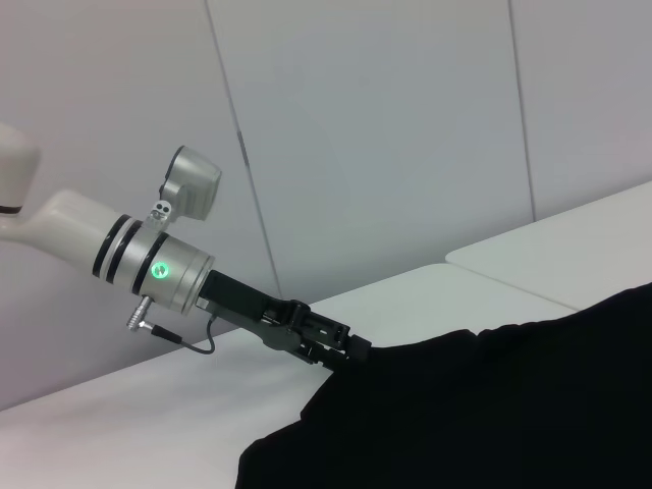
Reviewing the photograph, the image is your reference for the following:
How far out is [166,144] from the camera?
2.426 feet

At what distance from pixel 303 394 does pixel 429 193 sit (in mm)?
398

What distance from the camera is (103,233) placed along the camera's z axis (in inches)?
19.26

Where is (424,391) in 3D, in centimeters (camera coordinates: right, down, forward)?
(7.6, 11.9, 50.8)

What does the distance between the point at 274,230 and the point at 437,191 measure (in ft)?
0.776

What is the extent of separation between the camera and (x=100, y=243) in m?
0.487

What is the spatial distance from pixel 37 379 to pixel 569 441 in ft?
1.964

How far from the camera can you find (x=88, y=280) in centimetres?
73.0

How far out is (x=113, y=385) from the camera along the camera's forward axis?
673 mm

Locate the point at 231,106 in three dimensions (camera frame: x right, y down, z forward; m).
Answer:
(-0.121, -0.170, 0.750)

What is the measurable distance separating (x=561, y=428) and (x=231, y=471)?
24.4 cm

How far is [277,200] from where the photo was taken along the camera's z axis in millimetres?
798

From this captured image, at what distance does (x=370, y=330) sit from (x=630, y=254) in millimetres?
310

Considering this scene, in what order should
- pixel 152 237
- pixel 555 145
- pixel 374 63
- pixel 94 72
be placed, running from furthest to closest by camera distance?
pixel 555 145 → pixel 374 63 → pixel 94 72 → pixel 152 237

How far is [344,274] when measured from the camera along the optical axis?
2.799 ft

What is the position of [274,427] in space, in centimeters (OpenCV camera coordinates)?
(-4.8, 15.3, 52.2)

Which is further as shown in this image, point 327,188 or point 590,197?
point 590,197

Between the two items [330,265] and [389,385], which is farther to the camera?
[330,265]

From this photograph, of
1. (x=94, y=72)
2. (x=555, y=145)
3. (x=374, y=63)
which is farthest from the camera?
(x=555, y=145)

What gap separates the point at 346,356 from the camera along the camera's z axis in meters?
0.557

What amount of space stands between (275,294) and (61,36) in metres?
0.399

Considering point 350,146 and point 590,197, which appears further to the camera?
point 590,197

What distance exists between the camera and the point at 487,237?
906 millimetres
